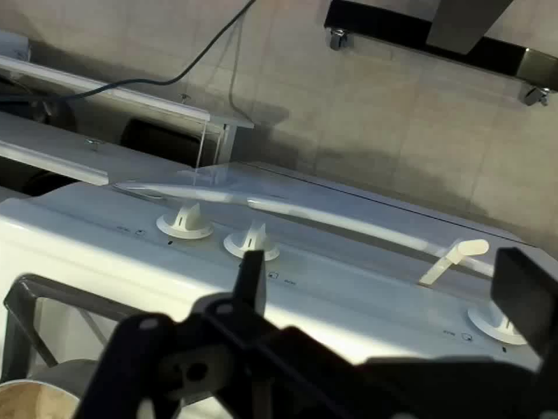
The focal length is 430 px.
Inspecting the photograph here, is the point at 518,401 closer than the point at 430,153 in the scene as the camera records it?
Yes

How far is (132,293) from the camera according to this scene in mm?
401

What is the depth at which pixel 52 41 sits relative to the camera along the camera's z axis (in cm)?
146.3

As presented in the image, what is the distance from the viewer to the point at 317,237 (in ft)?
1.752

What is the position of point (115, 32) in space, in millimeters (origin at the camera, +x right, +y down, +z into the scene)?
(-522, -567, 1403)

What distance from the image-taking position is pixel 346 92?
4.107 feet

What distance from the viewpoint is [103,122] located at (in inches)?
44.60

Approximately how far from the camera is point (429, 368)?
0.093 meters

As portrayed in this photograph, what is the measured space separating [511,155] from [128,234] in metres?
1.102

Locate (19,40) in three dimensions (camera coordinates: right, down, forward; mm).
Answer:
(-749, -489, 1279)

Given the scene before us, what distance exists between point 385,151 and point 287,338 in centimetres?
121.3

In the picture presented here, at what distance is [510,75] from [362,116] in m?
0.398

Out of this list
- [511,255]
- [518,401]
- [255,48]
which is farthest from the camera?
[255,48]

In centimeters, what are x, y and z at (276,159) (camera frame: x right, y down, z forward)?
(-0.7, -15.5, 133.5)

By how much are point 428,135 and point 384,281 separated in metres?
0.885

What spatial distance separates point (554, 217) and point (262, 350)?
132.0 cm

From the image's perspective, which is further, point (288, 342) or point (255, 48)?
point (255, 48)

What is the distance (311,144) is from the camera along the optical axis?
1301 millimetres

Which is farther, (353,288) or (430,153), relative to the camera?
(430,153)

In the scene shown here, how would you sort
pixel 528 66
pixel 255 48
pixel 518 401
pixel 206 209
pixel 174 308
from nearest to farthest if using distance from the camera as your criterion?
pixel 518 401
pixel 174 308
pixel 206 209
pixel 528 66
pixel 255 48

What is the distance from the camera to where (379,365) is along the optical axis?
9.4 cm

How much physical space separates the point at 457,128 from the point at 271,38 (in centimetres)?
60.7

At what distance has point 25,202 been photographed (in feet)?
1.478
